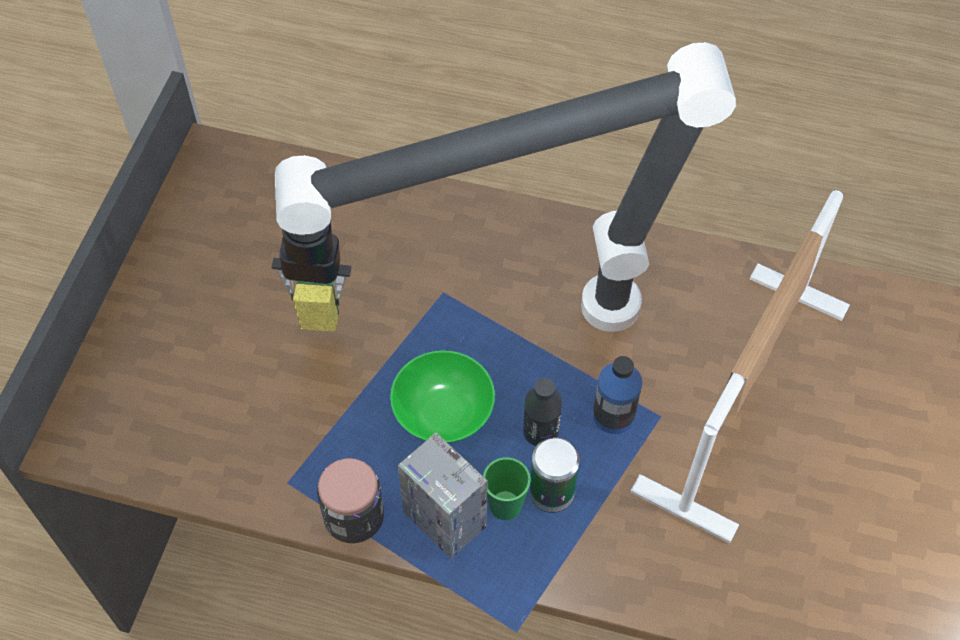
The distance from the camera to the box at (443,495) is 1.72 m.
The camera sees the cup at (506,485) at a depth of 1.88 m.
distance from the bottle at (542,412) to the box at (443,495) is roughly 0.22 m
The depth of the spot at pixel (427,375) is 1.98 m.
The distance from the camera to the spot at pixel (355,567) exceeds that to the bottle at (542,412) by 0.76 m.
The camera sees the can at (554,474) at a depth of 1.78 m.
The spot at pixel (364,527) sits 1.81 m from the camera.
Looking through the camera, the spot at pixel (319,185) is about 1.69 m away.
